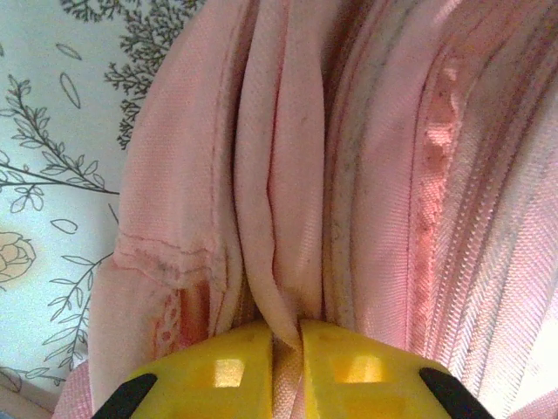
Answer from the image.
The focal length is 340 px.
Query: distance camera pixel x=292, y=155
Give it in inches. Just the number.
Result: 3.4
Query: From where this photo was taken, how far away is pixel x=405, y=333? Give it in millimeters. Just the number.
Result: 105
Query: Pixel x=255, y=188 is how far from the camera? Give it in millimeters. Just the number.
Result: 87
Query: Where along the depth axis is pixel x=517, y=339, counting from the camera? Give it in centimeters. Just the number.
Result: 10.7
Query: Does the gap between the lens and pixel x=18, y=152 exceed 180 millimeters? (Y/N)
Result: N
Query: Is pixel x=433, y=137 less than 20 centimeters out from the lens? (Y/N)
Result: Y
